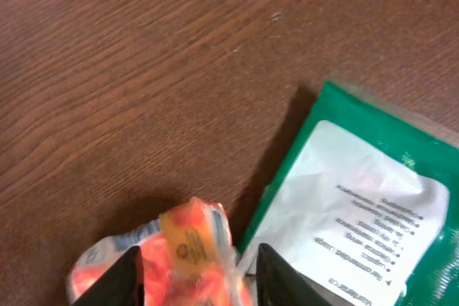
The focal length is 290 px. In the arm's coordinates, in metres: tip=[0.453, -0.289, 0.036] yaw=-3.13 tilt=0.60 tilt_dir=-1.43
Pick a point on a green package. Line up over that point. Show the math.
Green package: pixel (369, 216)
Where the gripper would land: (199, 259)
Offset right in the image ≈ 0.068 m
Offset up in the image ≈ 0.014 m
Image right, in the arm's axes = (cos(yaw), sin(yaw)) = (cos(-3.13), sin(-3.13)) = (-1.000, -0.012)
Image up, in the arm's axes = (-sin(yaw), cos(yaw)) = (0.012, -1.000)
Move = offset right * image right + offset up * image up = 0.068 * (-1.000, -0.012) + 0.014 * (0.012, -1.000) = (-0.068, -0.015) m
Target = tip + move = (0.453, -0.289) + (-0.068, -0.015) = (0.385, -0.304) m
Distance to move = sqrt((-0.068)^2 + (-0.015)^2) = 0.070 m
Lined up to begin with (within 0.02 m)? 0.070 >= 0.02, so no
